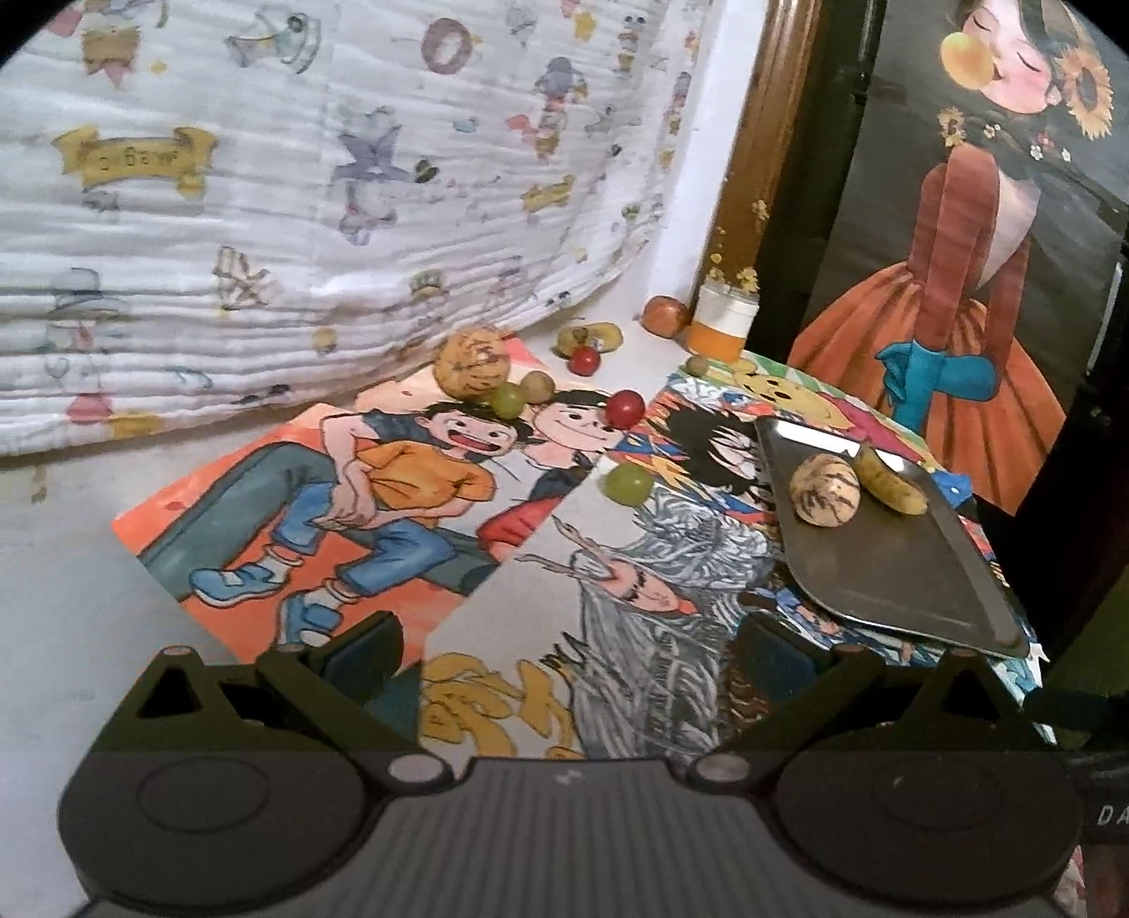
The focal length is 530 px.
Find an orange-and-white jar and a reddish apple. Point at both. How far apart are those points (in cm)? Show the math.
Orange-and-white jar: pixel (724, 322), depth ≈ 64.7 cm
Reddish apple: pixel (665, 315), depth ≈ 70.3 cm
Difference in the image plane ≈ 7.3 cm
Depth difference = 70.3 − 64.7 = 5.6 cm
Distance = √(difference in the image plane² + depth difference²) = √(7.3² + 5.6²) = 9.2 cm
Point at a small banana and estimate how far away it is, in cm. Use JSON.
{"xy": [891, 482], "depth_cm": 39.4}
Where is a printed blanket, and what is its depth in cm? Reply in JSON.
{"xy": [318, 177], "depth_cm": 19.3}
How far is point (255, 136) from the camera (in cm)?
15.2
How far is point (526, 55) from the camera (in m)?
0.251
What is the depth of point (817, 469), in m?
0.334
